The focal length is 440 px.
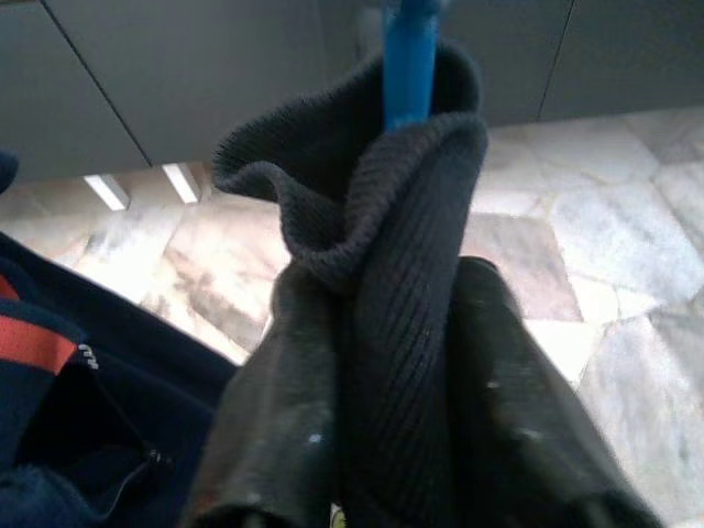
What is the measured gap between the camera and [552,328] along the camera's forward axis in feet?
2.70

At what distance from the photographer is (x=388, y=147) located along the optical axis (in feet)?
0.22

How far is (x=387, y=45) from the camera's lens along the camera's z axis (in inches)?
2.65

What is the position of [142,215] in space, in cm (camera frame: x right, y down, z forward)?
(-51.8, -12.8, 107.5)

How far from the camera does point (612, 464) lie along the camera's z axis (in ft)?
0.19

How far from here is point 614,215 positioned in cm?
94.3

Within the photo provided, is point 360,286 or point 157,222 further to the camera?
point 157,222

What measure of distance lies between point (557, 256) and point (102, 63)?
2.882 feet

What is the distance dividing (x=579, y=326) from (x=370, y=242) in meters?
0.87

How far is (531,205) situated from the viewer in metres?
0.98

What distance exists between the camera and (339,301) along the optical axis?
0.07m

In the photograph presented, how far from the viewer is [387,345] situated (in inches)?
2.45

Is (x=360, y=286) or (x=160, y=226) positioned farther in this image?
(x=160, y=226)

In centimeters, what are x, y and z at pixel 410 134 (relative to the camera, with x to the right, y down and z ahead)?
(0.8, -2.0, 6.6)

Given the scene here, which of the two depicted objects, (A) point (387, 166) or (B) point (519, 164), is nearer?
(A) point (387, 166)

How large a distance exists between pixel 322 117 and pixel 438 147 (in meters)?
0.03

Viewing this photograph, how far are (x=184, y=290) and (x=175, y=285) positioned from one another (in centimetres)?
2.7

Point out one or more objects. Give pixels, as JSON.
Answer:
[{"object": "blue hanger", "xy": [409, 61]}]
